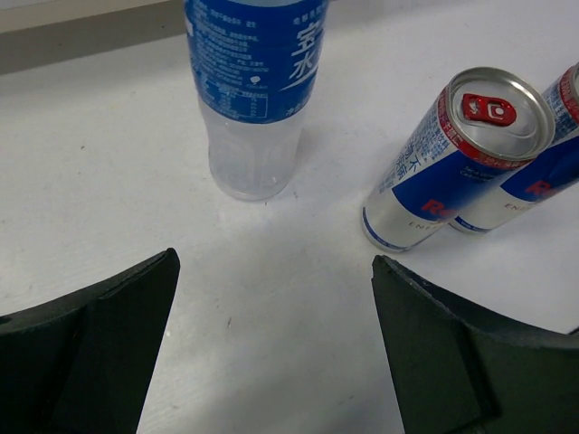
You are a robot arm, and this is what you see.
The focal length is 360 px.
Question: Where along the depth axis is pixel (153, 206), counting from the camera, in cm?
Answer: Depth: 26.4 cm.

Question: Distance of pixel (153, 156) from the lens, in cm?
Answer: Roughly 28.0 cm.

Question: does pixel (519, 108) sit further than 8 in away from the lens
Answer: No

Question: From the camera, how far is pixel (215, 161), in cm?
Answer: About 24.2 cm.

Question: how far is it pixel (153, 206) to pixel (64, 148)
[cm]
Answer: About 8.8 cm.

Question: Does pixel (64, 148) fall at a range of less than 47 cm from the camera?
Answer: Yes

